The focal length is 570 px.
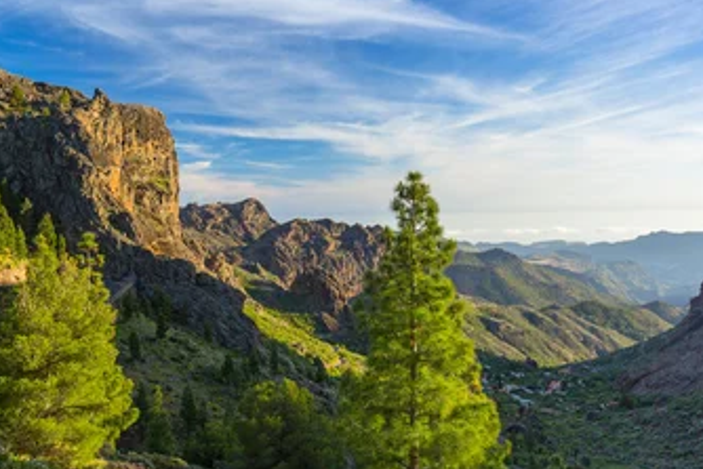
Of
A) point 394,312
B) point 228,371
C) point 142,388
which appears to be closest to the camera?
point 394,312

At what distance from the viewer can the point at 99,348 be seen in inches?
748

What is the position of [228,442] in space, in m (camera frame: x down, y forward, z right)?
(14.21, 37.19, -8.45)

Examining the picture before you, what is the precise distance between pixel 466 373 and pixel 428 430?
2.12m

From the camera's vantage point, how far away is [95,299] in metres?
20.9

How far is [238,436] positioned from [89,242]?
1619cm

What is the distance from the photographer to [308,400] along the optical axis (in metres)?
35.0

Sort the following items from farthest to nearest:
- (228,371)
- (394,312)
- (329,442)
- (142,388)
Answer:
1. (228,371)
2. (142,388)
3. (329,442)
4. (394,312)

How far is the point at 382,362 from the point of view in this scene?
16.5 meters

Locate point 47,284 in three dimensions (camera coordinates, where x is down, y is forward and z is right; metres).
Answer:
(1.79, 18.27, -10.61)

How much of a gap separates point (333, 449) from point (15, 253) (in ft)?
200

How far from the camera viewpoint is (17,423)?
16.5 metres

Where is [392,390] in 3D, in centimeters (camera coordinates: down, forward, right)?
(440, 1613, 105)

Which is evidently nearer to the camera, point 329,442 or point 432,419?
point 432,419

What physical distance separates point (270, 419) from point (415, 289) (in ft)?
61.2

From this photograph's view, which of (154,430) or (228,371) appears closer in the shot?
(154,430)

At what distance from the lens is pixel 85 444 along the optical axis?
17947 mm

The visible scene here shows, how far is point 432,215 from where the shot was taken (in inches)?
667

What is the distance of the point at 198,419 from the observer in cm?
4595

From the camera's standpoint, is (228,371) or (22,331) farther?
(228,371)

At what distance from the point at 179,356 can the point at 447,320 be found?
2474 inches

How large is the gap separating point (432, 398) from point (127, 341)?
59.6 m

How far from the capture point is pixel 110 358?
20.0 m
